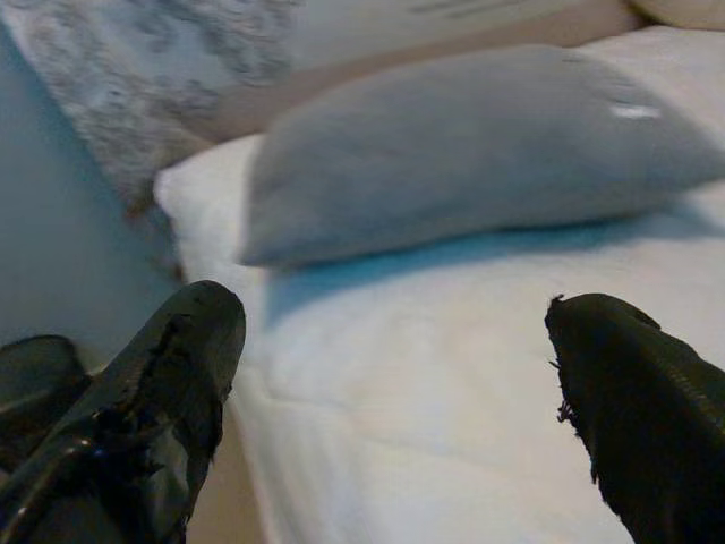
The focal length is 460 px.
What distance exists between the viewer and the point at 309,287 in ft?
1.333

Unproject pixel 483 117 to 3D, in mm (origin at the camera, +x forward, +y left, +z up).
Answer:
(332, -86, 108)

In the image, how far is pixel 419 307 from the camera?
354 mm

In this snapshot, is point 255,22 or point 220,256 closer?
point 220,256

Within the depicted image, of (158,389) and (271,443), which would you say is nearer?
(158,389)

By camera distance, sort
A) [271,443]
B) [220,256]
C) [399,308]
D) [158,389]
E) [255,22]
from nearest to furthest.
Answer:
1. [158,389]
2. [271,443]
3. [399,308]
4. [220,256]
5. [255,22]

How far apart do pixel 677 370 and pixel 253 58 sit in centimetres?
81.1

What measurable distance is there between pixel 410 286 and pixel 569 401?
28.3 centimetres

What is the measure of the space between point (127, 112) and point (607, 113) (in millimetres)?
656

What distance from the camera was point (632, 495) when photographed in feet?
0.241

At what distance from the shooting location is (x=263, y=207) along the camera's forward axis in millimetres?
362

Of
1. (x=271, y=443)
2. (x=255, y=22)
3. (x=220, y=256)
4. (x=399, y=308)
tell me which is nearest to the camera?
(x=271, y=443)

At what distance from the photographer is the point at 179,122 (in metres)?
0.764

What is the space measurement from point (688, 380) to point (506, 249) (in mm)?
338

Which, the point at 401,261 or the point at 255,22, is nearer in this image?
the point at 401,261

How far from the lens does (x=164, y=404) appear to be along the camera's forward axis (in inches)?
2.57

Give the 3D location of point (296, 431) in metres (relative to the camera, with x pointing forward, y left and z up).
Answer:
(0.304, 0.044, -0.107)

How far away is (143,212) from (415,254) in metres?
0.574

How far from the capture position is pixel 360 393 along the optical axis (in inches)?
11.99

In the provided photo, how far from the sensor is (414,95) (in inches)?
13.52

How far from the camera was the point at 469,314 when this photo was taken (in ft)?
1.111

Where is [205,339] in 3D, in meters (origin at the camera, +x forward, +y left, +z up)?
(0.080, 0.027, -0.012)

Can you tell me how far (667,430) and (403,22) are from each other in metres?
0.899
